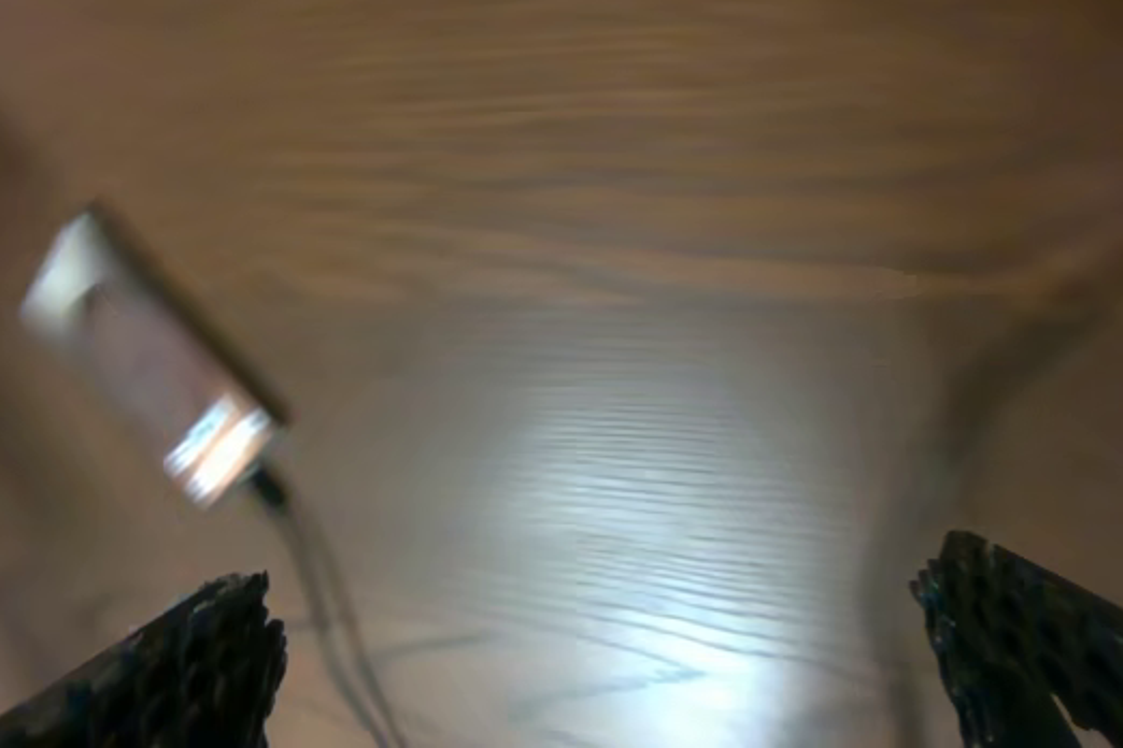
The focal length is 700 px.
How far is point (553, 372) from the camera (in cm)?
32.3
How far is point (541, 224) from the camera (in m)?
0.308
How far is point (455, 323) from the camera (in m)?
0.331
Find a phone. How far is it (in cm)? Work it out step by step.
Location: (106, 310)
Edges: (52, 250), (252, 466)
Size in pixels = sqrt((252 - 52)**2 + (466 - 250)**2) = 294 px
True size ~ 16.1 cm
Distance from the camera = focal length * true size / size in pixels = 700 * 16.1 / 294 = 38.3 cm
